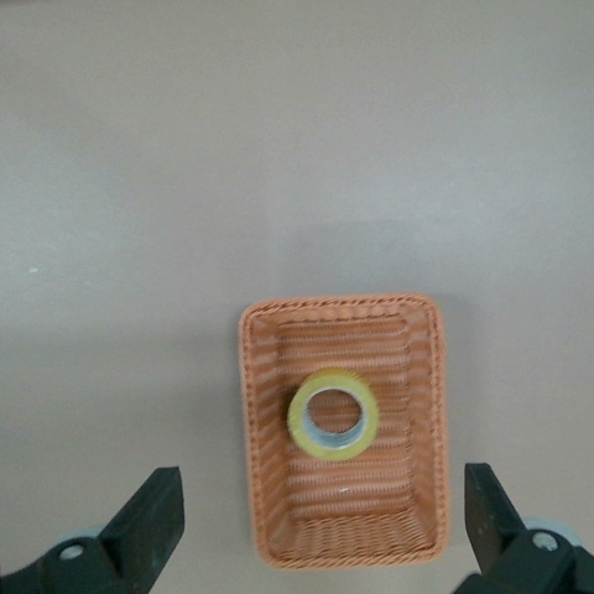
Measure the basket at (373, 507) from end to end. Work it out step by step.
True size ≈ 33.5 cm
Endpoints: (340, 297), (352, 566)
Apparent size = sqrt((352 - 340)^2 + (566 - 297)^2) = 269 px
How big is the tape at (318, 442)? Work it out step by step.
True size ≈ 11.4 cm
Endpoints: (332, 368), (332, 459)
Apparent size = 459 - 368 = 91 px
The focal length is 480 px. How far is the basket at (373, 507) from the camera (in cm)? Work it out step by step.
Distance = focal length * true size / apparent size = 480 * 33.5 / 269 = 59.8 cm
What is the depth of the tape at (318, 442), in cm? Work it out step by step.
Distance = focal length * true size / apparent size = 480 * 11.4 / 91 = 60.1 cm
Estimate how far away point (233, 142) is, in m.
0.61
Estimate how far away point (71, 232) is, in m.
0.62
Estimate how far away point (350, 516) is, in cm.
64.8
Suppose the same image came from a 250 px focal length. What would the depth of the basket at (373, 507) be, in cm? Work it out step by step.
Distance = focal length * true size / apparent size = 250 * 33.5 / 269 = 31.1 cm
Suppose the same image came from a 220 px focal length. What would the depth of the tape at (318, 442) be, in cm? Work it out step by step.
Distance = focal length * true size / apparent size = 220 * 11.4 / 91 = 27.6 cm
